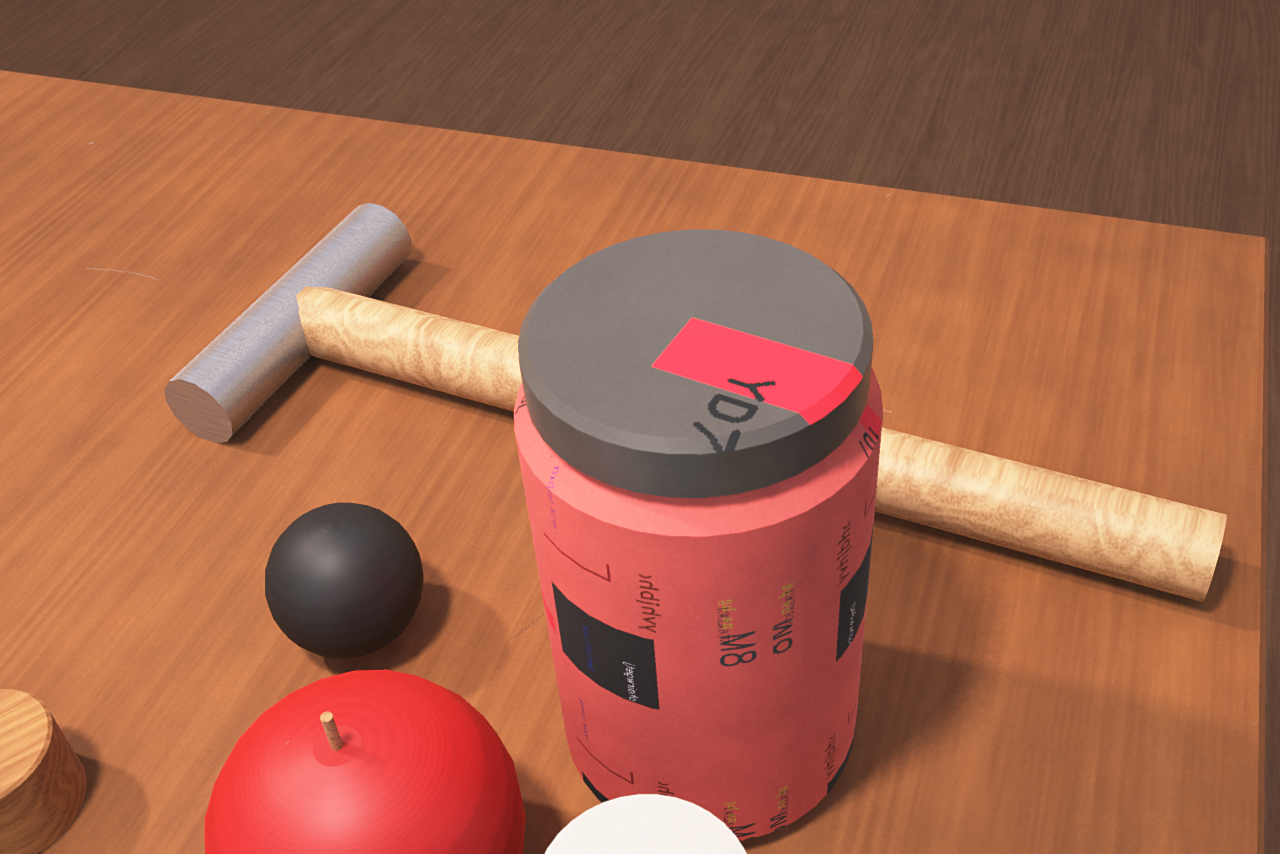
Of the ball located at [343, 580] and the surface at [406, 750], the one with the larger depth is the ball located at [343, 580].
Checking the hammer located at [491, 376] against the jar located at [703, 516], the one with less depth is the jar.
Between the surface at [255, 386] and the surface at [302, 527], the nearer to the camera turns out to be the surface at [302, 527].
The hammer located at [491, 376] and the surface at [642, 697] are 0.172 meters apart.
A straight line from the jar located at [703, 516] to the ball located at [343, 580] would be 0.136 meters long.
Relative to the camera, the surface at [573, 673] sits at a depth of 0.293 meters.
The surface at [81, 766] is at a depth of 0.343 meters.
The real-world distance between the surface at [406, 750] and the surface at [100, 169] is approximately 0.403 meters.
